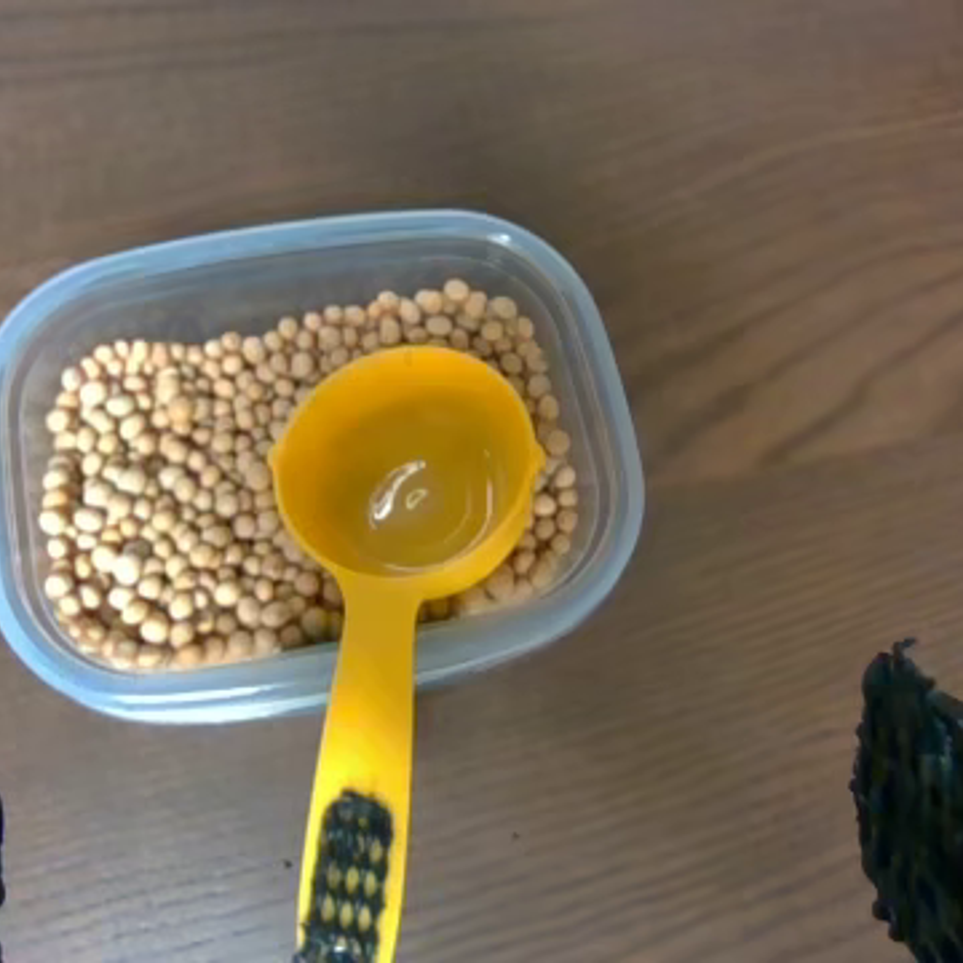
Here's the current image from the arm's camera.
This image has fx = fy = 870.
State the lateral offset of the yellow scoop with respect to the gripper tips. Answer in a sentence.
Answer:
The off-center distance of the yellow scoop from the gripper centerline is 0.2 cm right.
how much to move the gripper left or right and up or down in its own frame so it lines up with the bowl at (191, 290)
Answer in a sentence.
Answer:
In the gripper frame, pointing the fingers straight at the bowl at (191, 290) calls for a shift of 5.5 cm left and 2.0 cm up.
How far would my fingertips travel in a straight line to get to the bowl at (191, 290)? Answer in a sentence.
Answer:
Right now, the bowl is 17.0 cm from the gripper tips.
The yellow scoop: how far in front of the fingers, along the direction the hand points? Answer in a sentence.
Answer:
The fingertips would draw level with the yellow scoop after a forward move of 14.5 cm.
